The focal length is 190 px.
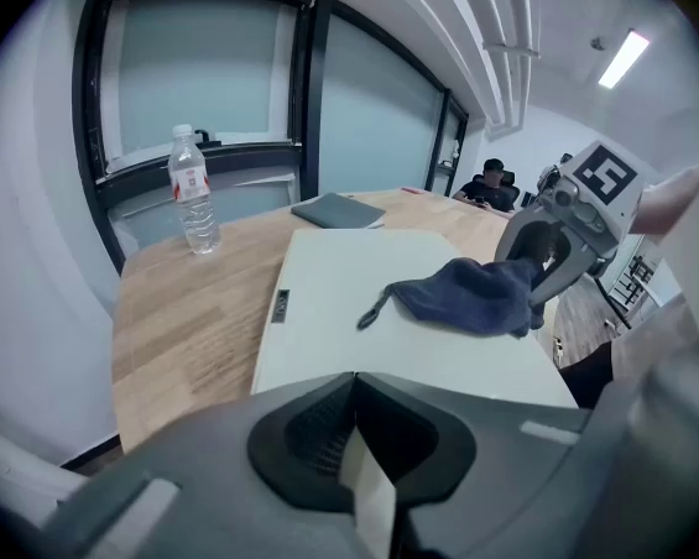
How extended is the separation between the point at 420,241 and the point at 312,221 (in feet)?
0.936

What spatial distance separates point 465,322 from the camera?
147mm

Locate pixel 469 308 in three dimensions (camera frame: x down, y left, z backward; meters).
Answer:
(0.027, -0.111, -0.153)

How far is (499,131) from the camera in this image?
1743 mm

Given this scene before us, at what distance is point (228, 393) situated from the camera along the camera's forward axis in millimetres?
135

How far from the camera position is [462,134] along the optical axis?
6.558 ft

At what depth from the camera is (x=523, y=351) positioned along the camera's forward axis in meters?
0.125

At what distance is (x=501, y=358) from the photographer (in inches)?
4.85

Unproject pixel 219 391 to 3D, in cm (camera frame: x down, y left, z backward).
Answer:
(10.1, 11.8, -13.5)

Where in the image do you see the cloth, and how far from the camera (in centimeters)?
(471,293), 16.4 centimeters

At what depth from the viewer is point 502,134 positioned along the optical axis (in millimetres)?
1729

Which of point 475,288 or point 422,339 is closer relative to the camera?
point 422,339

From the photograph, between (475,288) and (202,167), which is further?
(202,167)

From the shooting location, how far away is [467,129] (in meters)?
1.931

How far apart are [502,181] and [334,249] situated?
204.2cm

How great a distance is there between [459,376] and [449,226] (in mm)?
537

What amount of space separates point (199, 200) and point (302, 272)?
25.3 centimetres

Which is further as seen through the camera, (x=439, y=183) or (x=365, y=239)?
(x=439, y=183)
